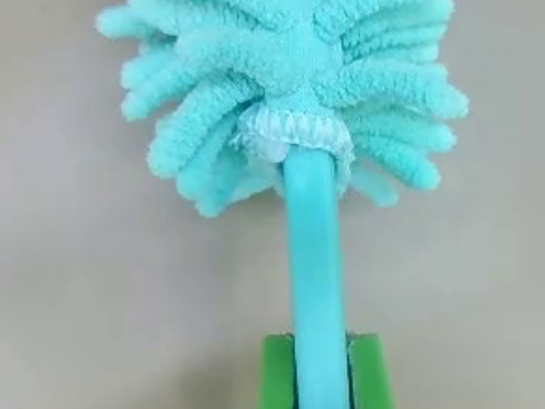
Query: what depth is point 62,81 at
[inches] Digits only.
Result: 8.8
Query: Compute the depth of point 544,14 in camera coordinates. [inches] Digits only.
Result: 9.1
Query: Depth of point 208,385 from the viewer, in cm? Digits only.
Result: 21.8
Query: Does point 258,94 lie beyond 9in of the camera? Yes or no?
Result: No.
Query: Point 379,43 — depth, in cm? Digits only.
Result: 12.4
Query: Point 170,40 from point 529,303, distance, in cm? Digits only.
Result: 16.0
